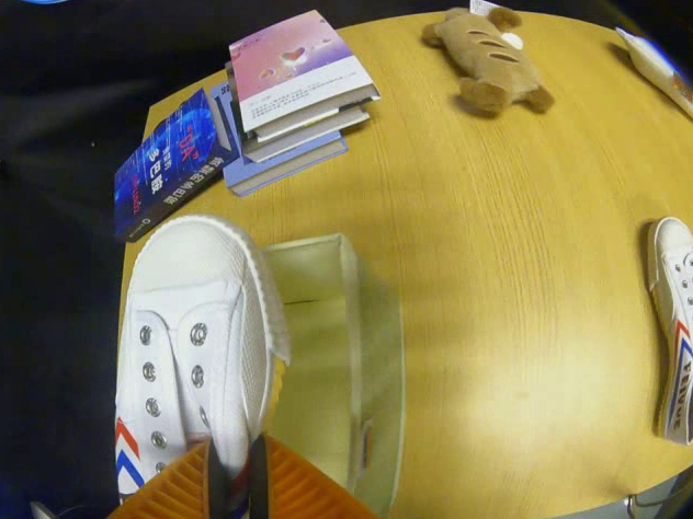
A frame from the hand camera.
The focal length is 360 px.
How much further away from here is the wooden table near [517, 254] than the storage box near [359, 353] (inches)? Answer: 5.6 inches
